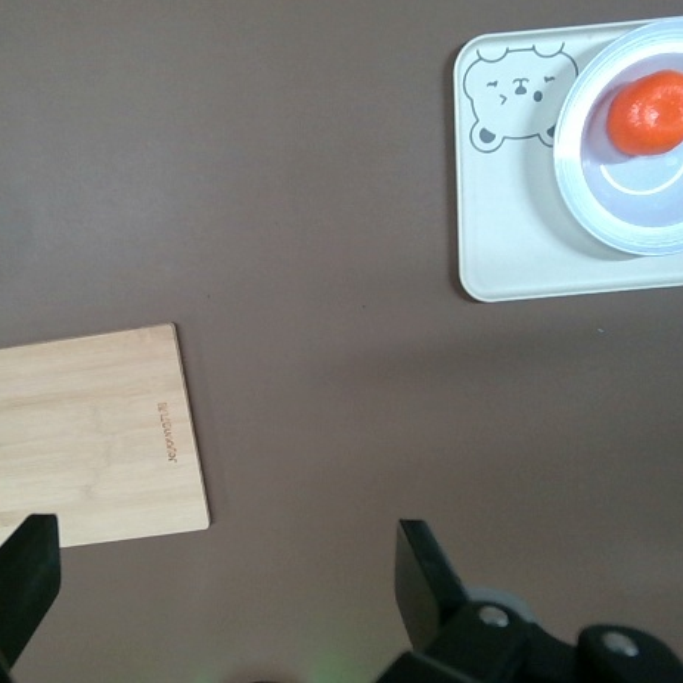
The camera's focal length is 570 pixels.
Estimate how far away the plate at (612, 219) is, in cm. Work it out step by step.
Physical size ≈ 22.3 cm
Opposite edges: (642, 27), (642, 254)
Size in pixels = 254 - 27 = 227 px
Depth = focal length · physical size / size in pixels = 570 · 22.3 / 227 = 56.0 cm
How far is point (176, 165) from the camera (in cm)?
59.3
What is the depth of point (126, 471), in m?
0.639
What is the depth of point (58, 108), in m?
0.582
